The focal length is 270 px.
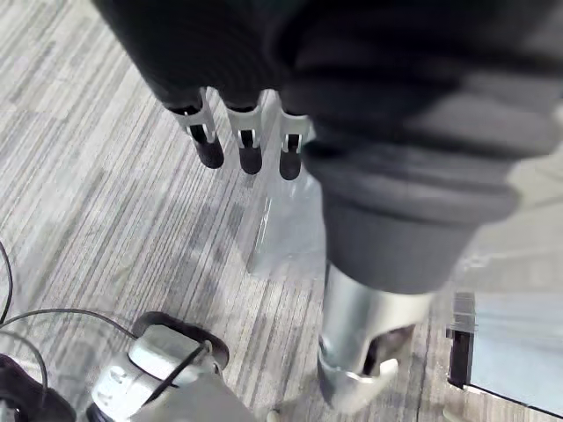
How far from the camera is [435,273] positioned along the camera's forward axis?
2.63 inches

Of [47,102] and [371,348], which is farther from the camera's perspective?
[47,102]

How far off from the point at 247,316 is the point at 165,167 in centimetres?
38.1

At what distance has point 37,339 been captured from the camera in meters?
0.499

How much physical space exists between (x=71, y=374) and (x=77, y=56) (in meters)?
0.701

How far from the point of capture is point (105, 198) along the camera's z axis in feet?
1.881

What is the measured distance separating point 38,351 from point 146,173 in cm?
39.3

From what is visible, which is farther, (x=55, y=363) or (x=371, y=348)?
(x=55, y=363)

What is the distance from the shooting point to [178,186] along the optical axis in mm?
605

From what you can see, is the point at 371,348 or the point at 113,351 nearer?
the point at 371,348

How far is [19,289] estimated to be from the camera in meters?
0.510

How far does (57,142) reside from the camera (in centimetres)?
58.2

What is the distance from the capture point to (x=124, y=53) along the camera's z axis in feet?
2.160

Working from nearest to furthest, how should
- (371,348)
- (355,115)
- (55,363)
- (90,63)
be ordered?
(355,115)
(371,348)
(55,363)
(90,63)

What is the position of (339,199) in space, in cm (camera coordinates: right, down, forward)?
(1.2, -0.5, 6.2)

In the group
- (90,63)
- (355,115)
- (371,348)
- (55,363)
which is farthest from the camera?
(90,63)

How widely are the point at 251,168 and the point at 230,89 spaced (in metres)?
0.118

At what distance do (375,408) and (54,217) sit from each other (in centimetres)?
78.0

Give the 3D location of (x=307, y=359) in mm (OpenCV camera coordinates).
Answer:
(41, 301, 577)

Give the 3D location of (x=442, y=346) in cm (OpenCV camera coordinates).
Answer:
(36.4, 30.0, 63.4)

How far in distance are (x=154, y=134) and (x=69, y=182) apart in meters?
0.201

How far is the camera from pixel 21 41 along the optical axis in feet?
2.026

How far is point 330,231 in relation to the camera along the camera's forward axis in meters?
0.071
